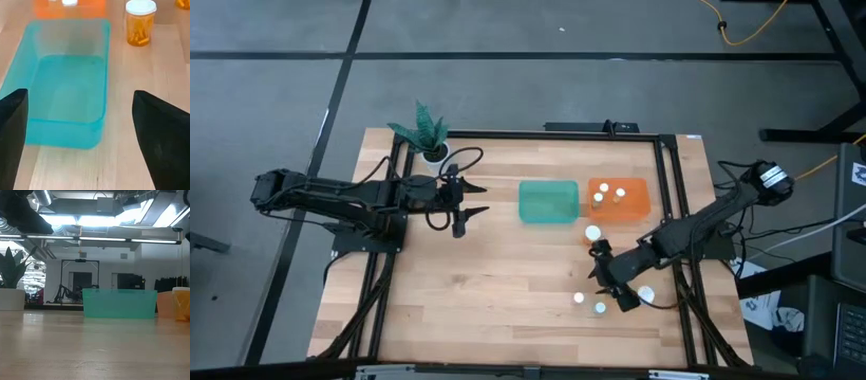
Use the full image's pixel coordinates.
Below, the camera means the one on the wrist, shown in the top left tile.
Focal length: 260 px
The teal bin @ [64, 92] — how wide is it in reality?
Roughly 14.6 cm.
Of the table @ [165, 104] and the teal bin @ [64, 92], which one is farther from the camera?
I'd go with the teal bin.
